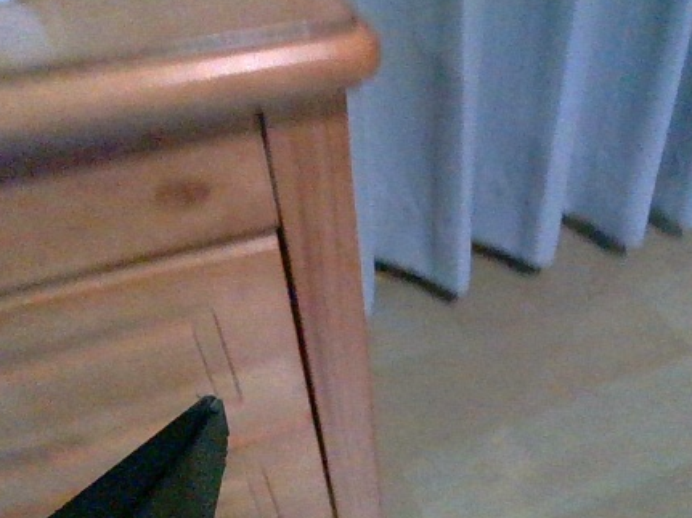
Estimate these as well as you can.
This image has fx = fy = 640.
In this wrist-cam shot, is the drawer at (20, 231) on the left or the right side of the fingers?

Left

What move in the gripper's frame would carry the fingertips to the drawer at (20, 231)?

Left by 17.3 cm, down by 4.3 cm, forward by 15.6 cm

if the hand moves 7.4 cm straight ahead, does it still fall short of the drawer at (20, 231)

Yep

